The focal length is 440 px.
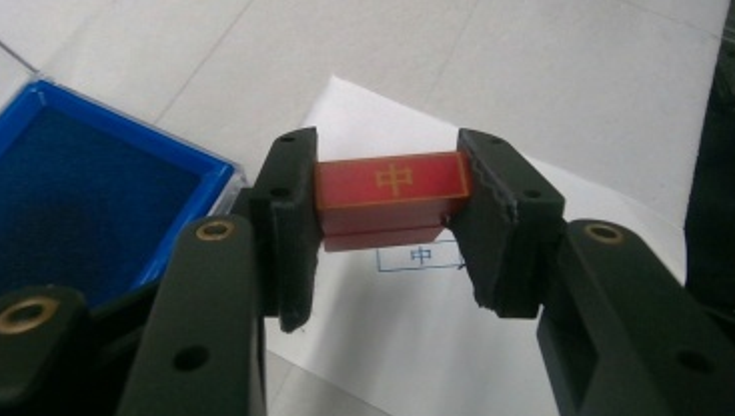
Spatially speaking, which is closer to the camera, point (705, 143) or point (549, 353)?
point (549, 353)

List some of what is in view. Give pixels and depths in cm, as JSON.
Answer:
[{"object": "blue outlined box", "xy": [419, 259], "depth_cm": 15.3}]

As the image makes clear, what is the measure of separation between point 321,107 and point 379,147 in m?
0.03

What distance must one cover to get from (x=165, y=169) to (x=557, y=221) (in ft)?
0.40

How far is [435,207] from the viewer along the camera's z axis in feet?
0.34

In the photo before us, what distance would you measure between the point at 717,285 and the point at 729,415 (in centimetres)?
13.6

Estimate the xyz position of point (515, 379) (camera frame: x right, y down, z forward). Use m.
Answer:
(0.047, 0.055, 0.140)

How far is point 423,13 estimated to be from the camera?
19.6 cm

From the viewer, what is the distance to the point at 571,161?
0.17 metres

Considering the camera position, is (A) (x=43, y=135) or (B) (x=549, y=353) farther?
(A) (x=43, y=135)

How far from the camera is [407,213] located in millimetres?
103

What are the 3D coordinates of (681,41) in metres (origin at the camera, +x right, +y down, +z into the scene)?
(0.143, -0.076, 0.199)

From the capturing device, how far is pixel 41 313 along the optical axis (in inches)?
2.27

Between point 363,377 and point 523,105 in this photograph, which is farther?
point 523,105

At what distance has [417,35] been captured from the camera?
190 mm

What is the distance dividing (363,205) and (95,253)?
0.09 meters

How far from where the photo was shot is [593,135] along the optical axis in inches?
6.96

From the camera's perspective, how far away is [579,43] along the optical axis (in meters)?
0.20
